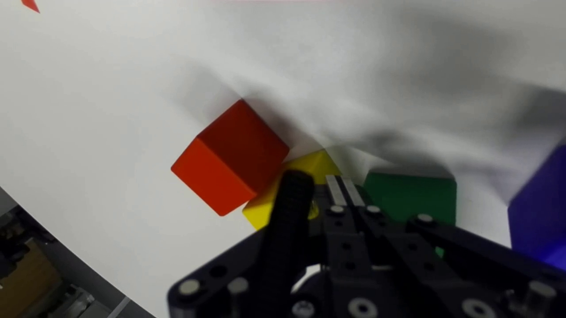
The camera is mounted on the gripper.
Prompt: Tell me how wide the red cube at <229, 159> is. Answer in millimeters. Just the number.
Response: 68

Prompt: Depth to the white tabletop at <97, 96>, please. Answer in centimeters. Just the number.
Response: 28.8

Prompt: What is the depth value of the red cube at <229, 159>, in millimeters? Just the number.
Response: 183

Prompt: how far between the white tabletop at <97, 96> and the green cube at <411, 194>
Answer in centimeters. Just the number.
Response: 28.5

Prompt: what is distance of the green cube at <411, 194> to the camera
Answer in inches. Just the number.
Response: 6.8

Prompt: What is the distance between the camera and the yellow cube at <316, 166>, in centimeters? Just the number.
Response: 19.4

